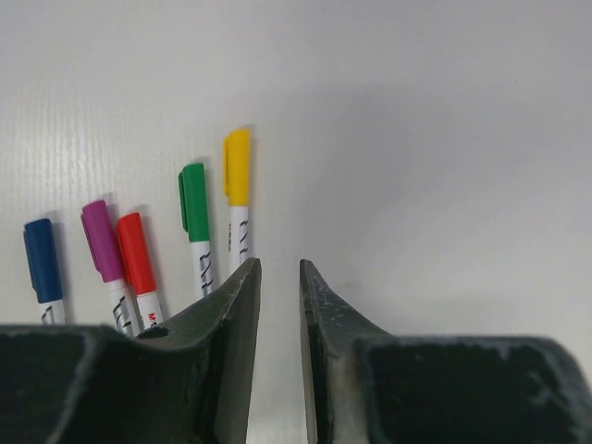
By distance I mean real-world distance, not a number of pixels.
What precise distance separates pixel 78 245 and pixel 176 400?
17.1 centimetres

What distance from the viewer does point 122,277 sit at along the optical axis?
186 mm

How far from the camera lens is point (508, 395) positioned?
3.1 centimetres

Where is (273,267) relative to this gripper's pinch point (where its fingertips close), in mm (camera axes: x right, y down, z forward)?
(-13, 5, 51)

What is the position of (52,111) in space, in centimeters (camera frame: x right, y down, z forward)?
(-13.0, -6.1, 19.2)

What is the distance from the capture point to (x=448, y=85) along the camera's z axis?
0.22m

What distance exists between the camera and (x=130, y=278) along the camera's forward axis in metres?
0.19

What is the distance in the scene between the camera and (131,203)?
0.19 metres

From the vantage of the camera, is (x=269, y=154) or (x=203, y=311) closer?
(x=203, y=311)

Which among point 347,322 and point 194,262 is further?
point 194,262

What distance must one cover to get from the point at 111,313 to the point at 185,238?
5.4 cm

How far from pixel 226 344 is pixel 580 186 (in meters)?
0.25

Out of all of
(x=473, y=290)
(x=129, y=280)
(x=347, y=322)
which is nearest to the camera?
(x=347, y=322)

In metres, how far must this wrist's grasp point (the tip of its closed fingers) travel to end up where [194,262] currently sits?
0.07

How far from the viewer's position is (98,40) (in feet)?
0.65

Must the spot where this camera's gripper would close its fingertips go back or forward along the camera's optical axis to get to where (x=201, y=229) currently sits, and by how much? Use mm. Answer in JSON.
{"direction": "forward", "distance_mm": 42}

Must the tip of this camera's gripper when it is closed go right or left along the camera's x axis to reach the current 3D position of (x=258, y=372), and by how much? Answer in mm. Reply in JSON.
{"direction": "left", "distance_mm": 21}

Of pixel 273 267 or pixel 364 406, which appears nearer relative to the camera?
pixel 364 406

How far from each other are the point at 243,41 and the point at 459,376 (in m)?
0.22

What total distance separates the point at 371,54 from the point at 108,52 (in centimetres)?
14.9

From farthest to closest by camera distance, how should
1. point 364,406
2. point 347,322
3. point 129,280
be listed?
point 129,280, point 347,322, point 364,406

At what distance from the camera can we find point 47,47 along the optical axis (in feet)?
0.64

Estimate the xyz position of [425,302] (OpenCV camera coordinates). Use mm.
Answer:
(76, 45, 210)

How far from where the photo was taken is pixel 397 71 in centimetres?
21.6

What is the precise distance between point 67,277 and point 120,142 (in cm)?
7.6

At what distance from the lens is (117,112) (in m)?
0.20

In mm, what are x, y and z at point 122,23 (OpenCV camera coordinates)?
(-96, -112, 199)
